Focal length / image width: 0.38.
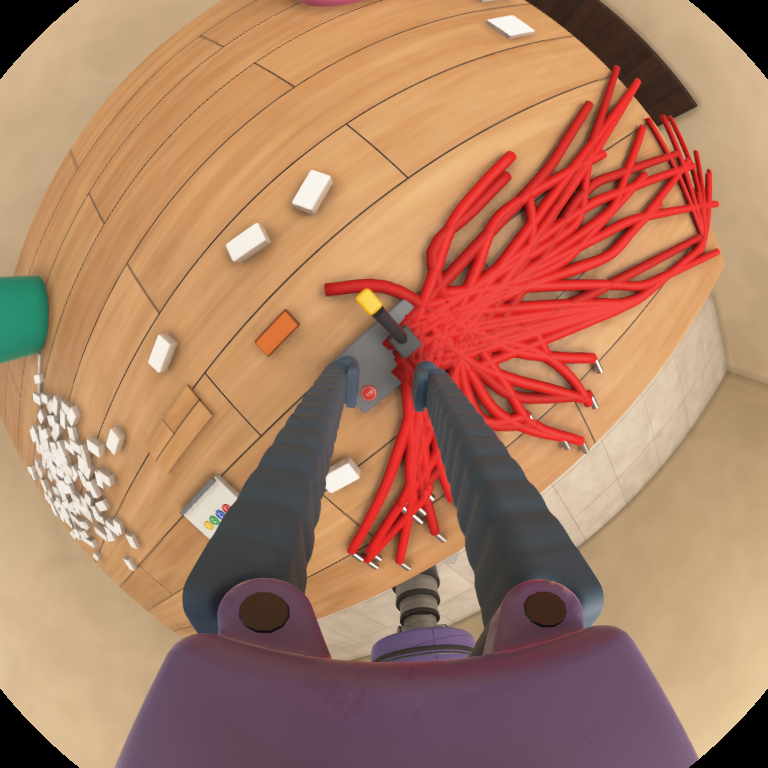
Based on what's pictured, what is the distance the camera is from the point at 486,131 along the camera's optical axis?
0.917ft

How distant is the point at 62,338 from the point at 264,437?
0.52 metres

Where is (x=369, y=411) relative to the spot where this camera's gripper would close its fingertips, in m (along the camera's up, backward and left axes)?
(-0.036, -0.069, 0.020)

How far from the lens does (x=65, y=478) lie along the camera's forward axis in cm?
40.2

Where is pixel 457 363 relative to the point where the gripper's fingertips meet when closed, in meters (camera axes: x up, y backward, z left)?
(0.023, -0.039, -0.085)

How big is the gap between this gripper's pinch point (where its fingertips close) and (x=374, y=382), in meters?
0.05

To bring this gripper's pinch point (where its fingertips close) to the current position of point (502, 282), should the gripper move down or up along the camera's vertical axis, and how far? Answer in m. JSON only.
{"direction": "up", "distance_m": 0.119}

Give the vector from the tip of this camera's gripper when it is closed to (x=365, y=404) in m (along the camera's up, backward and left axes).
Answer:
(-0.026, -0.053, 0.025)

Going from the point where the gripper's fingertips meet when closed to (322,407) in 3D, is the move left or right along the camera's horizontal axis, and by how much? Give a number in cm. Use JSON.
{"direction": "left", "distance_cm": 3.7}

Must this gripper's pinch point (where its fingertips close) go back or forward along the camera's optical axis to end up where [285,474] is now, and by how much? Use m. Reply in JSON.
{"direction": "back", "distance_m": 0.210}

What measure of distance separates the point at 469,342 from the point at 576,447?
258 millimetres

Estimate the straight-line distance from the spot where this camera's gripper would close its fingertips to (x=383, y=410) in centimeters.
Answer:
7.7

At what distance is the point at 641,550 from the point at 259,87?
2.27m

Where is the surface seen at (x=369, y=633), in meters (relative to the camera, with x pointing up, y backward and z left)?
(-1.765, -1.566, 0.103)

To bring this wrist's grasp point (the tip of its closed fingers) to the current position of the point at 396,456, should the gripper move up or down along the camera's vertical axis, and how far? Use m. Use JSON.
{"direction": "down", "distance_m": 0.094}

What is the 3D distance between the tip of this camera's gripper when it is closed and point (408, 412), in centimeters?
7.0

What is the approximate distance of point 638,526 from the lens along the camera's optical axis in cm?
114.2

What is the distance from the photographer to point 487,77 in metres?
0.25

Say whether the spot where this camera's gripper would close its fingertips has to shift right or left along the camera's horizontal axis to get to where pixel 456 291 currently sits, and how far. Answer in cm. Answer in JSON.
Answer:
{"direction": "right", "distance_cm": 8.1}

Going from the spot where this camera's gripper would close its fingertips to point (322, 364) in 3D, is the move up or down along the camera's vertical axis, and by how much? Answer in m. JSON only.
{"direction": "up", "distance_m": 0.023}
